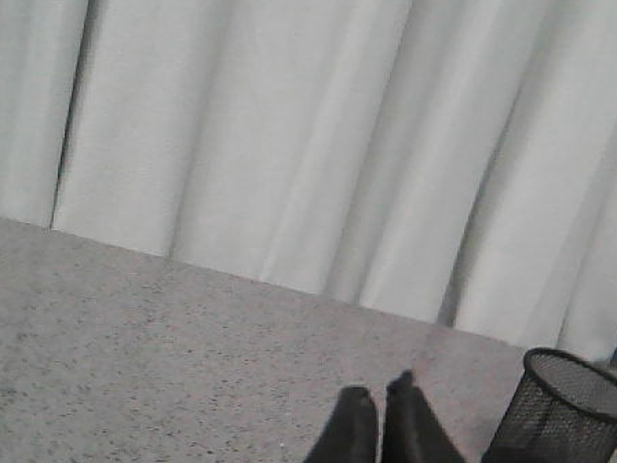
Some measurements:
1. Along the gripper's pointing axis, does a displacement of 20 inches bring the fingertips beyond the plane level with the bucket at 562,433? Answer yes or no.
Yes
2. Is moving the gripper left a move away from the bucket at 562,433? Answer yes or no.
Yes
